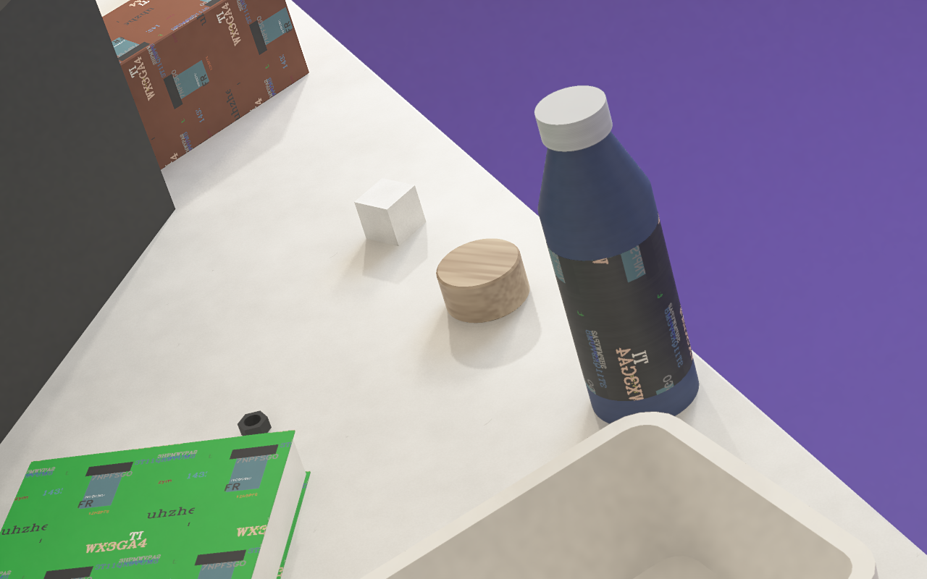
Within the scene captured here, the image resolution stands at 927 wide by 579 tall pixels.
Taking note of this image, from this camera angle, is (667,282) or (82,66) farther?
(82,66)

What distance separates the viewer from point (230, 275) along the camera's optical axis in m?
1.186

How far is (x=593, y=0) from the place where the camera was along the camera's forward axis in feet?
8.937

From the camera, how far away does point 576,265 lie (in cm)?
95.1

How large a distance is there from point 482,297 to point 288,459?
13.6 cm

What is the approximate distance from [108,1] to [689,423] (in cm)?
67.1

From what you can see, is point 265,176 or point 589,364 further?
point 265,176

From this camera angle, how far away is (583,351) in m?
0.984

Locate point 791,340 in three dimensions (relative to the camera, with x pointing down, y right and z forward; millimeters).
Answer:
(47, 300, 2072)

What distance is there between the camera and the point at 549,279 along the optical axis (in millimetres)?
1108

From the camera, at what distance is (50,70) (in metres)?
1.150

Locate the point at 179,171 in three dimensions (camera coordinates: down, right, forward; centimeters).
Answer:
(-6.7, -16.2, 129.3)

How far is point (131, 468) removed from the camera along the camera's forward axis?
1.021 meters

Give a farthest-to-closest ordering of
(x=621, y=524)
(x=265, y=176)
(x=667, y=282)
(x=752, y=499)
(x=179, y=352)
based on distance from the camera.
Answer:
(x=265, y=176) > (x=179, y=352) > (x=667, y=282) > (x=621, y=524) > (x=752, y=499)

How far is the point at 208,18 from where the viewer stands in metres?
1.293

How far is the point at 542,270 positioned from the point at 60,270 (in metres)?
0.247

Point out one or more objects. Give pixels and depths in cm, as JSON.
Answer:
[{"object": "bottle", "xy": [611, 263], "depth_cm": 94.6}, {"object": "nut", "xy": [254, 423], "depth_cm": 106.7}]

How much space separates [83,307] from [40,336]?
4.1cm
